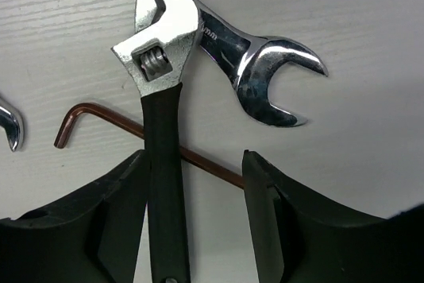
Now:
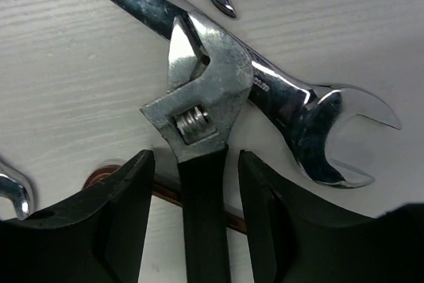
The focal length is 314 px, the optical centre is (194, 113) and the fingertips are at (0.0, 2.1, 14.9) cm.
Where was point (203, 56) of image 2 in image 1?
[161, 4]
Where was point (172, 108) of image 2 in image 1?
[136, 47]
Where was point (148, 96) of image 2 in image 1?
[119, 41]
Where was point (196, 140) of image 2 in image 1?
[156, 77]
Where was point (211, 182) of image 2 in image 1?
[167, 114]
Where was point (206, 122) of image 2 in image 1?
[166, 62]
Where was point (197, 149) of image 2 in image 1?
[156, 85]
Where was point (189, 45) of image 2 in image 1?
out of view
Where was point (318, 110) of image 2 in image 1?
[258, 57]
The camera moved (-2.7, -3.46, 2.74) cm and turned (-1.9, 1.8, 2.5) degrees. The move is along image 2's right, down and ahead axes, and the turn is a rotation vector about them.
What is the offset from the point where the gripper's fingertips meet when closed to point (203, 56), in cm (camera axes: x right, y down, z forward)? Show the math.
Match in image 1: (161, 4)
Lens distortion: small
Without the rotation = (161, 4) rotated by (1.9, -1.8, -2.5) degrees = (145, -6)
Shift in y = -6 - 56 = -62 px
Pixels from centre = -6 - 113 = -119 px
Depth = (focal length * move down - pixels from centre * move ahead) / shift = (314 * (-3.46) - (-119) * 2.74) / (-62) = (-1086.44 - (-326.06)) / (-62) = -760.38 / (-62) = 12.3 cm
Right of the camera = (x - centre x) * depth / focal length = (203 - 194) * 12.3 / 314 = 0.4 cm
Down from the camera = (y - centre y) * depth / focal length = (56 - 113) * 12.3 / 314 = -2.2 cm
Offset = (right, down, depth) - fingertips = (0.4, -2.2, 12.3) - (0.0, 2.1, 14.9) = (0.4, -4.3, -2.6) cm
Would closing now pinch that exact spot? no
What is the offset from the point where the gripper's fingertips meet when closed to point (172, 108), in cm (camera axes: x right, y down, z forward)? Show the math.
Match in image 1: (136, 47)
Lens distortion: small
Without the rotation = (136, 47) rotated by (1.9, -1.8, -2.5) degrees = (122, 38)
Shift in y = 38 - 108 = -70 px
Pixels from centre = 38 - 113 = -75 px
Depth = (focal length * move down - pixels from centre * move ahead) / shift = (314 * (-3.46) - (-75) * 2.74) / (-70) = (-1086.44 - (-205.5)) / (-70) = -880.94 / (-70) = 12.6 cm
Right of the camera = (x - centre x) * depth / focal length = (172 - 194) * 12.6 / 314 = -0.9 cm
Down from the camera = (y - centre y) * depth / focal length = (108 - 113) * 12.6 / 314 = -0.2 cm
Offset = (right, down, depth) - fingertips = (-0.9, -0.2, 12.6) - (0.0, 2.1, 14.9) = (-0.9, -2.3, -2.3) cm
Would closing now pinch that exact spot? no
